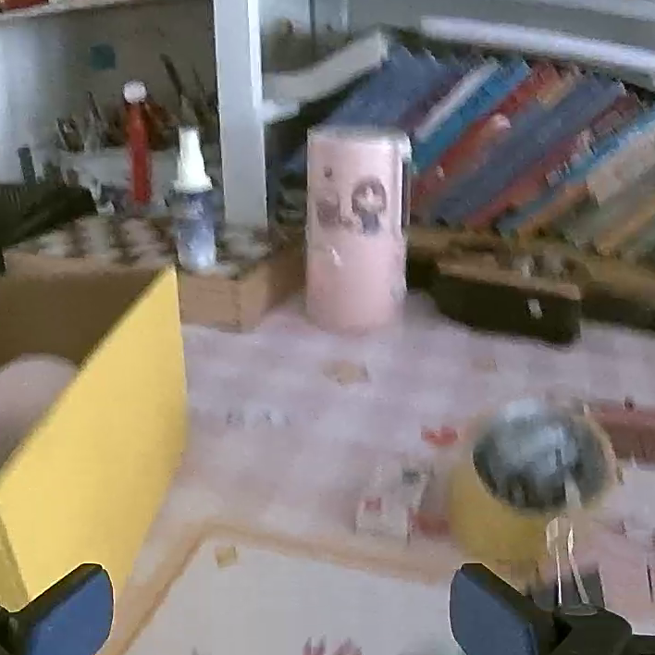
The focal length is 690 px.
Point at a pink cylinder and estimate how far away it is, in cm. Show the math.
Position in the image: (359, 231)
Edge pixels: (355, 332), (358, 127)
Size in the image = sqrt((358 - 355)^2 + (332 - 127)^2) = 205 px
Real size ≈ 17.1 cm
Distance from the camera = focal length * real size / size in the image = 690 * 17.1 / 205 = 57.6 cm
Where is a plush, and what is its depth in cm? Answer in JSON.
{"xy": [17, 407], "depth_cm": 36.3}
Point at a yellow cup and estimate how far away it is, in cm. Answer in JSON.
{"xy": [525, 481], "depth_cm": 32.8}
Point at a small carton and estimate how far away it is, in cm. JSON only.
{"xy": [391, 500], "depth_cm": 37.1}
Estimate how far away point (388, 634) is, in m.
0.309
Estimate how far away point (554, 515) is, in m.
0.311
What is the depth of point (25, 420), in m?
0.359
